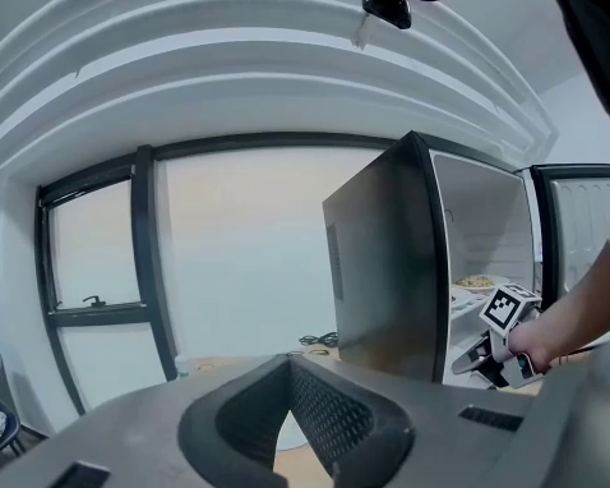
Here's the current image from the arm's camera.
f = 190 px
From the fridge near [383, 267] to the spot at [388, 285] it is 3.0 cm.
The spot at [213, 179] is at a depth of 93.9 cm.
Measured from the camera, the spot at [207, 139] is 91.3 cm away.
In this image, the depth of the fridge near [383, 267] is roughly 30.7 cm.
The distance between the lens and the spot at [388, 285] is 29.7 cm.
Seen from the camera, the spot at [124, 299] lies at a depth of 75.4 cm.
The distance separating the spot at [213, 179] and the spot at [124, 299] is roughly 82.5 cm.
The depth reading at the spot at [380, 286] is 31.8 cm.
